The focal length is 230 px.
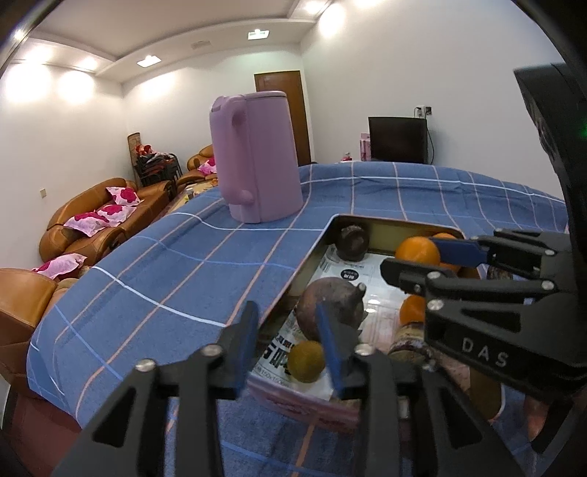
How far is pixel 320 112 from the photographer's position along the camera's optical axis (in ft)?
10.832

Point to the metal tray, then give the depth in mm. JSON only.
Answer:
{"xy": [399, 225], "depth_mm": 220}

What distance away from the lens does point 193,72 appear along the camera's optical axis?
2894 millimetres

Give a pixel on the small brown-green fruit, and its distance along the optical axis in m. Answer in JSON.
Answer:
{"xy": [306, 361], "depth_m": 0.126}

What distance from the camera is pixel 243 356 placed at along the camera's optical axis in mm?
80

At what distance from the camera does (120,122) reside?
2.776m

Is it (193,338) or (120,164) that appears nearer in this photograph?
(193,338)

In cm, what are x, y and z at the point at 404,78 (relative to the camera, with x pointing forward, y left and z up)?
(127.6, -99.0, 145.4)

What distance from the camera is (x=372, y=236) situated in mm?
243

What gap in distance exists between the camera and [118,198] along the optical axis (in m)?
2.132

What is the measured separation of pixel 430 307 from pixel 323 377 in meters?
0.094

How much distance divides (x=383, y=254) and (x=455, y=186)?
270 mm

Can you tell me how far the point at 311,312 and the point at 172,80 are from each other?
15.520 feet

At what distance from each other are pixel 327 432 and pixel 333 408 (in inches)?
1.68

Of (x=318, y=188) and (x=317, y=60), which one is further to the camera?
(x=317, y=60)

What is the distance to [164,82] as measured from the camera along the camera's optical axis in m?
2.828

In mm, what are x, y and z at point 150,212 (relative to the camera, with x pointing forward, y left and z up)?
(2212, 1576, 442)

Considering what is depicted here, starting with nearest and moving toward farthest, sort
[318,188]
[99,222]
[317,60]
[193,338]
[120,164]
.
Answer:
[193,338] → [318,188] → [99,222] → [317,60] → [120,164]

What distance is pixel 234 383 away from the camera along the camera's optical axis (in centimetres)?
6.7
